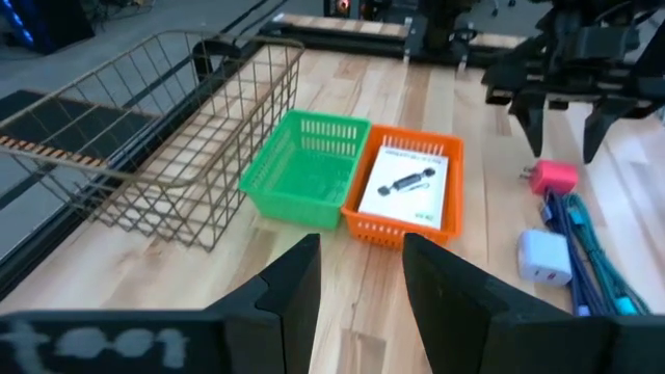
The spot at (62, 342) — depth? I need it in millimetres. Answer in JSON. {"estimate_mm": 35}
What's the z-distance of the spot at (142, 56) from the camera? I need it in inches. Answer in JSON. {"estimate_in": 108.0}
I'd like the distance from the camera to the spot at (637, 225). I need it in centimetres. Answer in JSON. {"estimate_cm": 39.3}
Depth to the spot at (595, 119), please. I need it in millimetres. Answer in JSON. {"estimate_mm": 398}
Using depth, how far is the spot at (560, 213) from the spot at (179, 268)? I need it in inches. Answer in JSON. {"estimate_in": 16.6}
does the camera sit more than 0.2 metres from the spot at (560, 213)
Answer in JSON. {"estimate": true}
